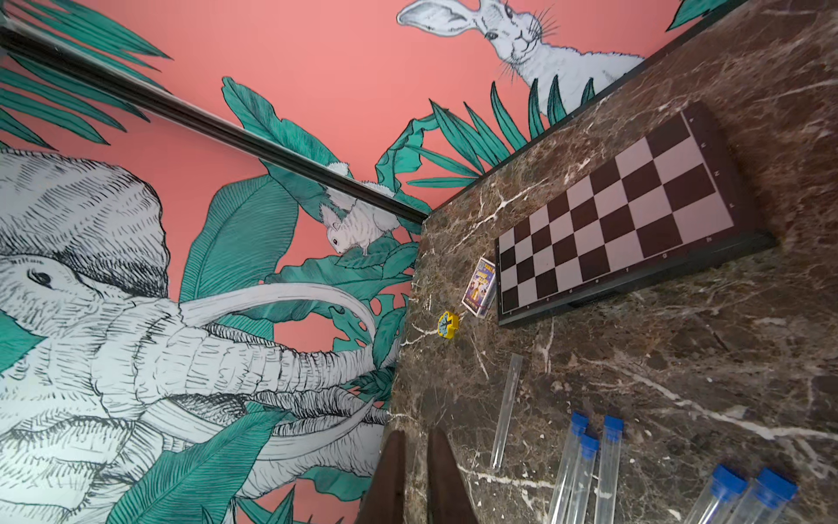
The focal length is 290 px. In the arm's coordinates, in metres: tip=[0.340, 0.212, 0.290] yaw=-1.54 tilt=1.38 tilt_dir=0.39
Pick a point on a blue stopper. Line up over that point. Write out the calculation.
Blue stopper: at (729, 486)
Where the gripper would land: (780, 491)
Gap right in the picture ≈ -0.022 m
Gap up in the picture ≈ 0.005 m
Picture right, in the arm's axes = (cos(yaw), sin(yaw)) = (cos(-1.54), sin(-1.54)) = (0.031, -1.000)
Picture up, in the arm's axes = (-sin(yaw), cos(yaw)) = (1.000, 0.031)
Move = gap right · picture right + gap up · picture up = -0.022 · (0.031, -1.000) + 0.005 · (1.000, 0.031) = (0.004, 0.022) m
Goal = tip + move = (0.340, 0.212) + (0.004, 0.022) = (0.344, 0.234) m
Length of the move = √(0.004² + 0.022²) = 0.022 m
Lined up already (within 0.02 m)? 0.022 ≥ 0.02, so no
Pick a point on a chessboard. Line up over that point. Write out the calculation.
Chessboard: at (659, 217)
Where the gripper would land: (780, 491)
Gap right in the picture ≈ 0.043 m, ignoring height (the point only appears left of the landing spot because of the viewpoint)
Gap up in the picture ≈ 0.195 m
Picture right, in the arm's axes = (cos(yaw), sin(yaw)) = (cos(-1.54), sin(-1.54)) = (0.031, -1.000)
Picture up, in the arm's axes = (-sin(yaw), cos(yaw)) = (1.000, 0.031)
Move = gap right · picture right + gap up · picture up = 0.043 · (0.031, -1.000) + 0.195 · (1.000, 0.031) = (0.196, -0.037) m
Goal = tip + move = (0.340, 0.212) + (0.196, -0.037) = (0.536, 0.175) m
Length of the move = √(0.196² + (-0.037)²) = 0.199 m
Lined up already (within 0.02 m)? 0.199 ≥ 0.02, so no
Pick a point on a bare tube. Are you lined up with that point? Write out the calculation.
Bare tube: at (516, 361)
Where the gripper would land: (780, 491)
Gap right in the picture ≈ -0.187 m
Gap up in the picture ≈ 0.156 m
Picture right, in the arm's axes = (cos(yaw), sin(yaw)) = (cos(-1.54), sin(-1.54)) = (0.031, -1.000)
Picture up, in the arm's axes = (-sin(yaw), cos(yaw)) = (1.000, 0.031)
Move = gap right · picture right + gap up · picture up = -0.187 · (0.031, -1.000) + 0.156 · (1.000, 0.031) = (0.150, 0.192) m
Goal = tip + move = (0.340, 0.212) + (0.150, 0.192) = (0.490, 0.404) m
Length of the move = √(0.150² + 0.192²) = 0.244 m
Lined up (within 0.02 m)? 0.244 ≥ 0.02, so no
